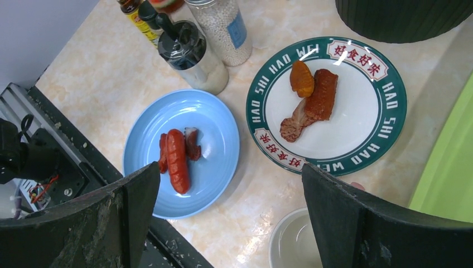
Q1. What is the fingertip distance to the blue plate @ column 189, row 107?
A1. 26.6 cm.

Q2. What is the fingertip distance to the green-rimmed plate @ column 343, row 142?
A2. 21.3 cm.

